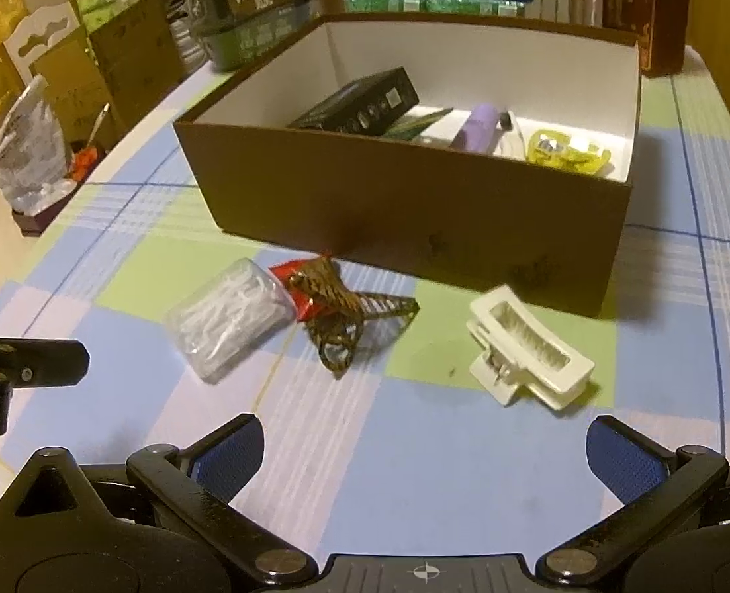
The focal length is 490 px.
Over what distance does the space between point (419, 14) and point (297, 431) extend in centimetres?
40.8

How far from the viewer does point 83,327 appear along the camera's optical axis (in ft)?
1.316

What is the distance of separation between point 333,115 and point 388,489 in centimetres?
31.0

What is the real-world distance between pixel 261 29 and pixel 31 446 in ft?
2.077

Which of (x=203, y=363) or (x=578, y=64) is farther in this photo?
(x=578, y=64)

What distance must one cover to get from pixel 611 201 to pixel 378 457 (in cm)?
19.6

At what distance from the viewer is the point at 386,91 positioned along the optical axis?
0.452m

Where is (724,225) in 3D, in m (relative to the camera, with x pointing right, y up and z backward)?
(0.307, 0.063, -0.341)

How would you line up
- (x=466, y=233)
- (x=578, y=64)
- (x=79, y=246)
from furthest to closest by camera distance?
(x=79, y=246) → (x=578, y=64) → (x=466, y=233)

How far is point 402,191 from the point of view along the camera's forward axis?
0.307 meters

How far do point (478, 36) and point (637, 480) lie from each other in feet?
1.490

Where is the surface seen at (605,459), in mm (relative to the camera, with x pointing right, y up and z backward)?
(59, -41, -108)

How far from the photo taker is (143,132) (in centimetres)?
63.7

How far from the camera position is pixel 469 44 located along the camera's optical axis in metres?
0.443

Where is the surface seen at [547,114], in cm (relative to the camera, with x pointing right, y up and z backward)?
(18.4, 18.9, -46.0)

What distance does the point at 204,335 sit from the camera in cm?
33.7

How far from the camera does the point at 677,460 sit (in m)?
0.081

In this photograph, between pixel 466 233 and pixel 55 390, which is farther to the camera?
pixel 55 390

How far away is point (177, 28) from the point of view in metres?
1.381

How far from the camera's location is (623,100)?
0.404 m

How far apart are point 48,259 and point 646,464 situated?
1.938 feet

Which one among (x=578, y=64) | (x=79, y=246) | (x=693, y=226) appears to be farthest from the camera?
(x=79, y=246)

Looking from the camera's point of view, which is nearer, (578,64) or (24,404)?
(24,404)
